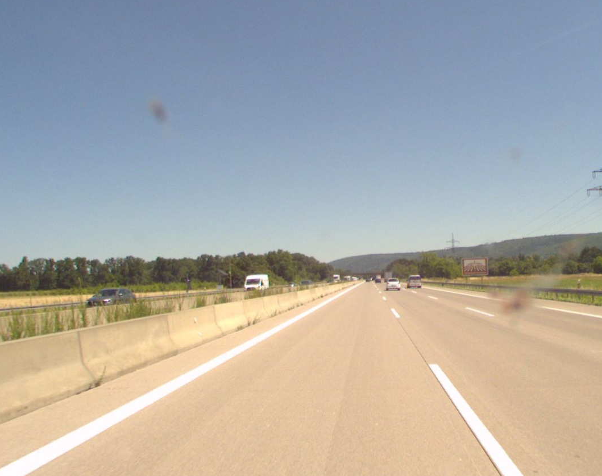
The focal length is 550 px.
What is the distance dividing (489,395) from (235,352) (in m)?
6.40

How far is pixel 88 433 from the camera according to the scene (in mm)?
5859

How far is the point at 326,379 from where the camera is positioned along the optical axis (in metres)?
8.36

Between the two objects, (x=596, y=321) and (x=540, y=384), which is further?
(x=596, y=321)

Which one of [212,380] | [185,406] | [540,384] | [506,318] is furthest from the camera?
[506,318]

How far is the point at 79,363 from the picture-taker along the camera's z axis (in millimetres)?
8437

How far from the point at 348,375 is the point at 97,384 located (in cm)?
370

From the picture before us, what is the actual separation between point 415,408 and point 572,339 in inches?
316

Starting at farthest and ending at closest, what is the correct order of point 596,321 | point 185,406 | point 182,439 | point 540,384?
1. point 596,321
2. point 540,384
3. point 185,406
4. point 182,439

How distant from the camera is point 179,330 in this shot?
12656 millimetres

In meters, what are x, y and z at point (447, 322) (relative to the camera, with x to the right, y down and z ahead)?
(5.01, 2.84, 18.00)

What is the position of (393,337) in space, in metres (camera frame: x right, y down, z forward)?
(2.48, 2.57, 14.08)

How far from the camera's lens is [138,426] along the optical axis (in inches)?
239

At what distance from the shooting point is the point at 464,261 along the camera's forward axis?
74441 mm

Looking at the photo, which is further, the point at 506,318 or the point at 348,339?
the point at 506,318

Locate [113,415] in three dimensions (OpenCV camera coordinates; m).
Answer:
(-2.08, 2.02, 6.59)

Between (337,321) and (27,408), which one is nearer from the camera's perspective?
(27,408)

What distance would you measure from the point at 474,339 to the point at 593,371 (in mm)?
5048

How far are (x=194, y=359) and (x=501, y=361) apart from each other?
19.3ft

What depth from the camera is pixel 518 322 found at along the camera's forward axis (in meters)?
17.5

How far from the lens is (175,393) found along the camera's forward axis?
7.74m

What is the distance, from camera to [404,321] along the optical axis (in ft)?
63.5

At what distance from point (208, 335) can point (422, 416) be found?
9.13 metres
